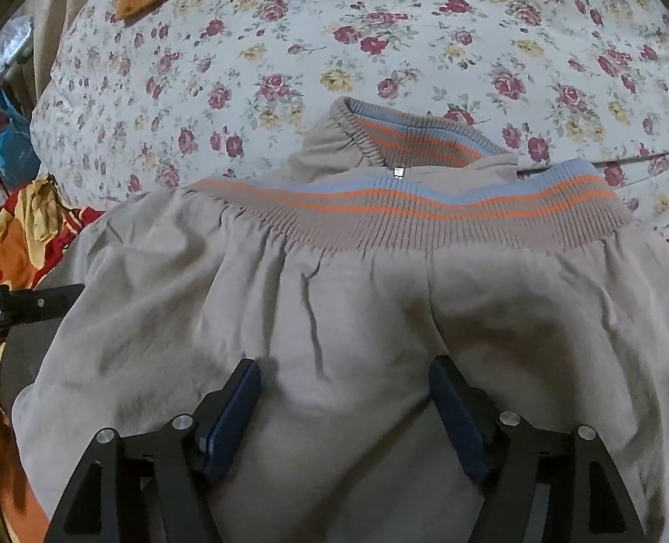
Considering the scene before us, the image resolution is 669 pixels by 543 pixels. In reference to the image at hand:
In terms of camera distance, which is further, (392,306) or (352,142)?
(352,142)

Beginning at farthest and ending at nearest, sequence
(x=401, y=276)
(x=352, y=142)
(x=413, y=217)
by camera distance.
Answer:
(x=352, y=142), (x=413, y=217), (x=401, y=276)

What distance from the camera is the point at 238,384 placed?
0.091 meters

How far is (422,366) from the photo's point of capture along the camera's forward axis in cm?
10.6

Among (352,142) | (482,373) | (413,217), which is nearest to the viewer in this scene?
(482,373)

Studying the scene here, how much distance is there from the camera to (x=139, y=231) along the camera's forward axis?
157 mm

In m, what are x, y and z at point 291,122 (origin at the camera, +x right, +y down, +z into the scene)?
(-0.036, -0.126, 0.223)

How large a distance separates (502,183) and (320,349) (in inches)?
5.45

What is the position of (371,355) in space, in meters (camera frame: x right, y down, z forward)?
(0.014, 0.032, 0.107)

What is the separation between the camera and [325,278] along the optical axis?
13.2 centimetres

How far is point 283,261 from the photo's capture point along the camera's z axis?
0.468 feet

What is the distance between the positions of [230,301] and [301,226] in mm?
55

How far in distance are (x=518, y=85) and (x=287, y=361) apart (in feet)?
0.833

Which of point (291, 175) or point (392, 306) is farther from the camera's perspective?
point (291, 175)

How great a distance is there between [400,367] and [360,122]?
16.3 cm

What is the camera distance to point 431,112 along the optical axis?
19.0cm

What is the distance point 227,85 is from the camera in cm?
23.1

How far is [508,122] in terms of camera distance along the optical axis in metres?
0.174

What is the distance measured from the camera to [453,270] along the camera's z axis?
0.388ft

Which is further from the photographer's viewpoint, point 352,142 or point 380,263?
point 352,142

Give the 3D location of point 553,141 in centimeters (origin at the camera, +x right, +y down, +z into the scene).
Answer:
(17.0, -10.5, 16.4)

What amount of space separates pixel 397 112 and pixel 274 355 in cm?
18.0

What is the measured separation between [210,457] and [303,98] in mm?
248
